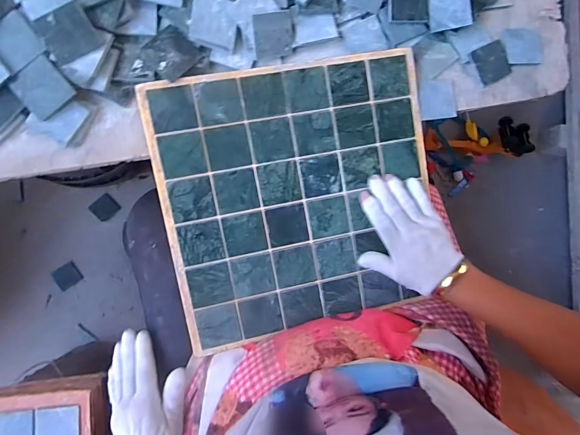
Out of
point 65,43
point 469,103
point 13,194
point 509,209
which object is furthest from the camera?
point 509,209

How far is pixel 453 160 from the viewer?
38.02 inches

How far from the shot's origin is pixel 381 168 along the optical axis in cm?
46.3

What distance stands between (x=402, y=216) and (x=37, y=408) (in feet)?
1.70

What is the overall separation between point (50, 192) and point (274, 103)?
0.75 metres

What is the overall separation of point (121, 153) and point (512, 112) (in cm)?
106.6

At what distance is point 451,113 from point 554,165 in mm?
784

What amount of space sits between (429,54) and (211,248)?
0.37m

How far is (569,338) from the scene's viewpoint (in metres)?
0.37

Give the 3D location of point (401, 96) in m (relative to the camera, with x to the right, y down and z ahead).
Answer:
(0.140, -0.151, 0.453)

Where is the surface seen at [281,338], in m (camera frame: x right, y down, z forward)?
(-0.008, 0.142, 0.450)

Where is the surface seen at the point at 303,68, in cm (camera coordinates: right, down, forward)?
(1.7, -17.9, 43.8)

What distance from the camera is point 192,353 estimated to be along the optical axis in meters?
0.47

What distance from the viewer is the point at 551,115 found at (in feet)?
3.34

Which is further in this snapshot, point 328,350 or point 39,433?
point 39,433

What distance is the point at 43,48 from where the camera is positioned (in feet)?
1.34

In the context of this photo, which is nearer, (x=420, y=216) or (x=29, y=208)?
(x=420, y=216)

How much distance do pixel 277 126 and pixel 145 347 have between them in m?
0.32

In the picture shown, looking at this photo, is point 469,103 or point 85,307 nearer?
point 469,103

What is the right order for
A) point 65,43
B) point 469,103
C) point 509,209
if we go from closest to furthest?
point 65,43, point 469,103, point 509,209

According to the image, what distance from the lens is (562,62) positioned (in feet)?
1.59

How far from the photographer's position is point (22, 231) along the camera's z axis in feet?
3.09

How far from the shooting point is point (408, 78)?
453 mm
